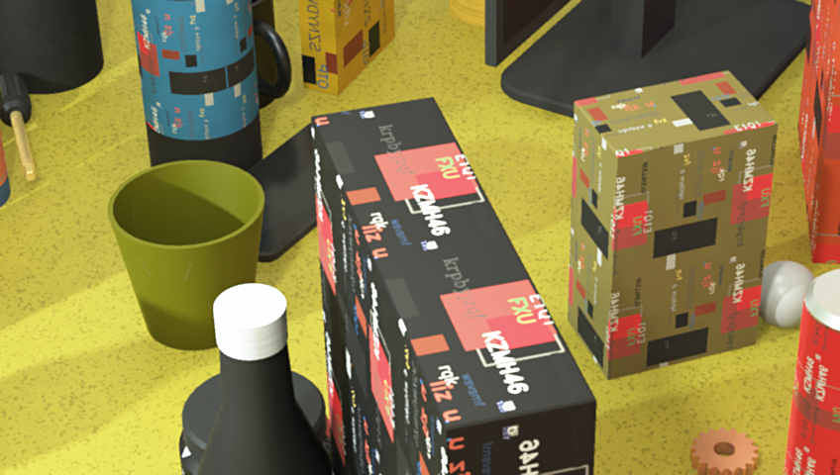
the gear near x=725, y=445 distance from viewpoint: 107.6 centimeters.
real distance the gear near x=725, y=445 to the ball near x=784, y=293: 11.5 centimeters.
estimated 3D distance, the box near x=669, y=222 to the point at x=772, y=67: 35.3 centimeters.
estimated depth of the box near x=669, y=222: 108.1 centimeters.
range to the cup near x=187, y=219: 119.1 centimeters.
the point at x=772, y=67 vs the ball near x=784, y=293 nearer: The ball near x=784, y=293.
